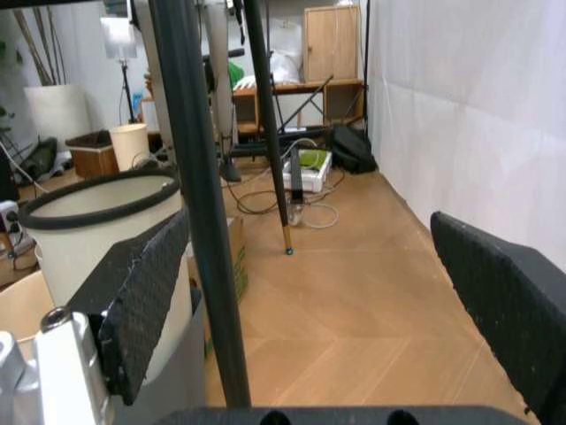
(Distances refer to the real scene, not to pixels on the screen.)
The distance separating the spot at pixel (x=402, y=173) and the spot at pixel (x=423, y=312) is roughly 64cm.
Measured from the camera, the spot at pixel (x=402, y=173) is 137cm away.
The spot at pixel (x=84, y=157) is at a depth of 210cm.
